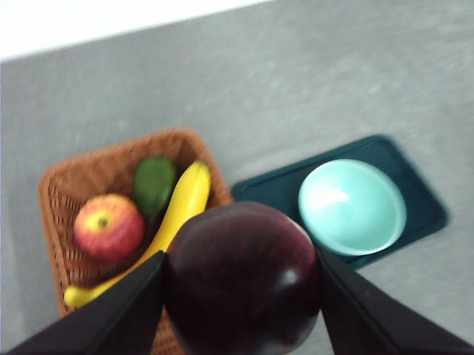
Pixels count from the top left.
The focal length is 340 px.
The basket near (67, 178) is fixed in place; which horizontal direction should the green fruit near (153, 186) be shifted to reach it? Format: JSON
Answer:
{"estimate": "left"}
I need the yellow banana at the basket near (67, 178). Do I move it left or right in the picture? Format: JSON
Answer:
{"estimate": "left"}
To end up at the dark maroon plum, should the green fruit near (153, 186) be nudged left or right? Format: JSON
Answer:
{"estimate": "right"}
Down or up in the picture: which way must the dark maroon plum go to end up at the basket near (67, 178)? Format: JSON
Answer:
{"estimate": "up"}
